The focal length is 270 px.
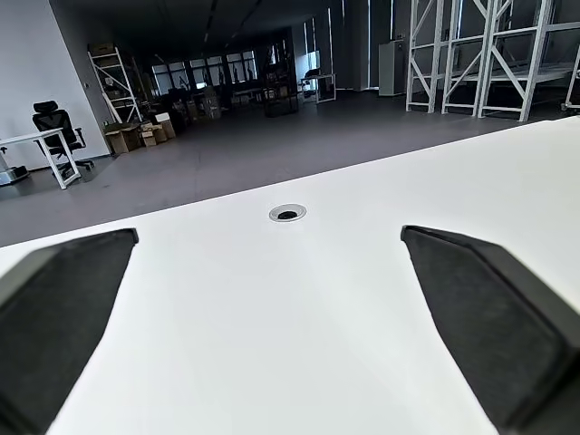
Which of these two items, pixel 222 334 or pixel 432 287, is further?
pixel 222 334

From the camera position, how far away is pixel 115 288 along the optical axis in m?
0.09

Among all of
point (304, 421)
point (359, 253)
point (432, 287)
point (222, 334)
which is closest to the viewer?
point (432, 287)

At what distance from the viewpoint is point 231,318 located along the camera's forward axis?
0.28m

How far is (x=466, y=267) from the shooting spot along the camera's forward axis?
0.07 meters

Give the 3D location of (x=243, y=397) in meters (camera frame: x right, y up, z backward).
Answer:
(-0.034, -0.126, -0.205)

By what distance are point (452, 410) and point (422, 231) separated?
15.9 cm

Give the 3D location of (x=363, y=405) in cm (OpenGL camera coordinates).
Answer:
(5.1, -12.0, -18.7)

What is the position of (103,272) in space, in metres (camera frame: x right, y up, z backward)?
(-0.055, -0.013, -0.082)

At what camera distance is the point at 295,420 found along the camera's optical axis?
185 mm

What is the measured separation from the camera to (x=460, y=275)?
0.07 meters

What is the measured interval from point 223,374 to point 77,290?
0.610 ft

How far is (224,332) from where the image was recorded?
26.5cm

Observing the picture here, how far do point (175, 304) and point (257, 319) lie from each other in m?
0.11

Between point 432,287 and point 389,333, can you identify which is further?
point 389,333

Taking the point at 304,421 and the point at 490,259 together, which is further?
the point at 304,421

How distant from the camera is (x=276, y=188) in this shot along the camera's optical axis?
64.3cm

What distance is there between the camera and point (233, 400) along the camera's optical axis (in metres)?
0.20

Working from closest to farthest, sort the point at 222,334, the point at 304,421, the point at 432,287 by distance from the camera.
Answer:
1. the point at 432,287
2. the point at 304,421
3. the point at 222,334

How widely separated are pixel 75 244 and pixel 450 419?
21.8 cm

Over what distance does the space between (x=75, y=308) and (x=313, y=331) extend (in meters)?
0.21

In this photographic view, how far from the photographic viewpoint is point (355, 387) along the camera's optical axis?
19.8 centimetres

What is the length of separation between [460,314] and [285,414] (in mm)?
168
